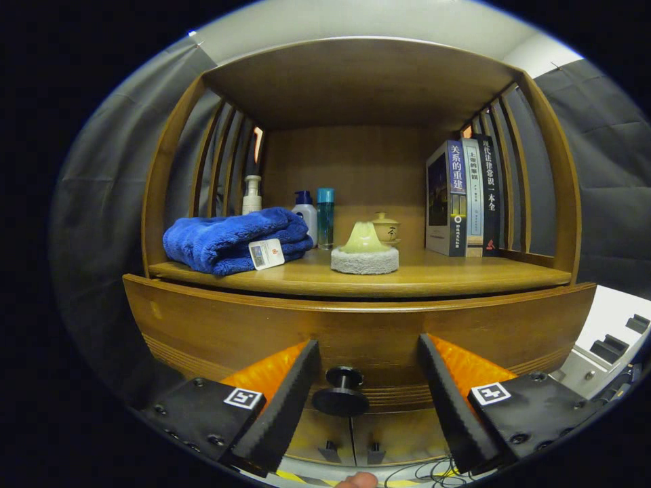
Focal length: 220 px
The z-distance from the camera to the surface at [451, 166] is 0.327 metres.
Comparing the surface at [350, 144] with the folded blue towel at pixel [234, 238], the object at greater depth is the surface at [350, 144].
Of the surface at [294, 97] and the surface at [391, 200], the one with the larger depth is the surface at [391, 200].
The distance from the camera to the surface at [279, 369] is 0.106 metres.
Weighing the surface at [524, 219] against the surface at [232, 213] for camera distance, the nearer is the surface at [524, 219].
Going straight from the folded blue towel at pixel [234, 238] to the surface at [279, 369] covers 0.163 metres.
